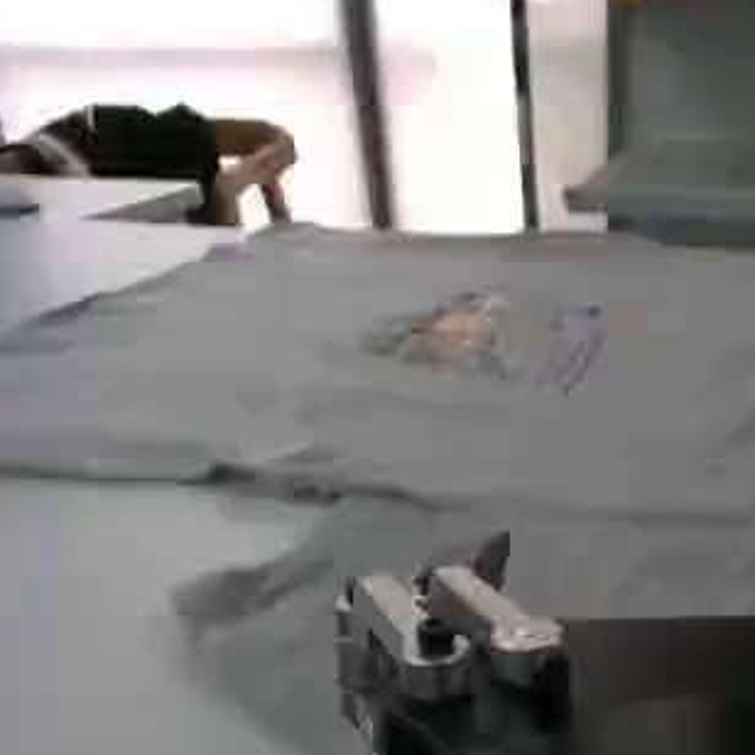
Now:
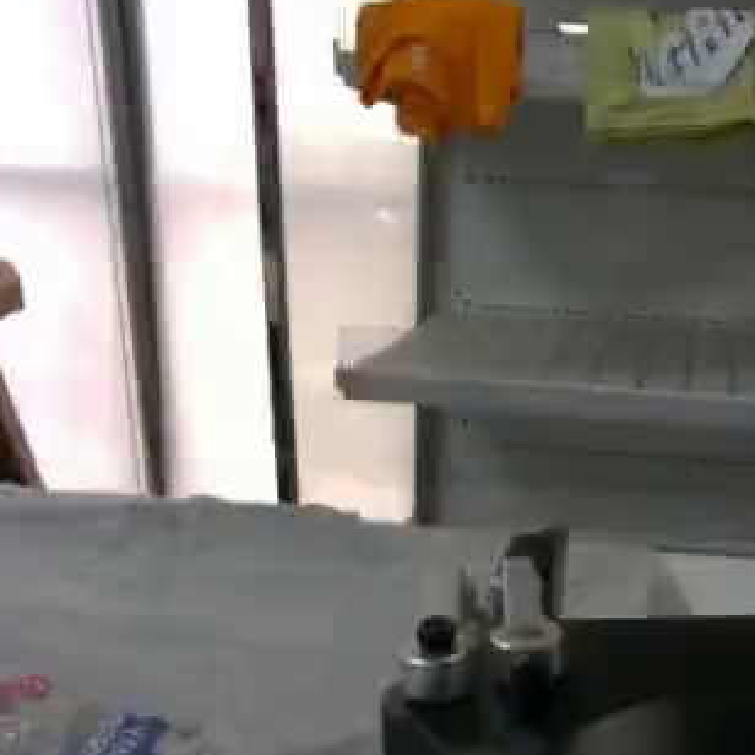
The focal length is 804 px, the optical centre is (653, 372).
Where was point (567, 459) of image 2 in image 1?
hidden
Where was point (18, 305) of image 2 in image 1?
[293, 158]
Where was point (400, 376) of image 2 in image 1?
[610, 192]
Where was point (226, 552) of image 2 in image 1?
[582, 254]
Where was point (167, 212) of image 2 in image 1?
[387, 70]
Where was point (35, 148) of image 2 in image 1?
[284, 25]
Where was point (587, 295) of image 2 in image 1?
[749, 128]
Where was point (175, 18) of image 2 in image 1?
out of view
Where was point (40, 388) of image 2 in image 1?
hidden
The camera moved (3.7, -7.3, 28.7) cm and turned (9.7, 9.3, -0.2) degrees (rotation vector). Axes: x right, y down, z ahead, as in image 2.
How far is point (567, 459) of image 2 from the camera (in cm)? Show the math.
Match in image 1: hidden, so can't triangulate
Estimated depth ≈ 134.3 cm
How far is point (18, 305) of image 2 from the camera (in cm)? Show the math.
Match in image 1: (293, 158)
Lens distortion: too large to triangulate
Estimated depth ≈ 139.0 cm
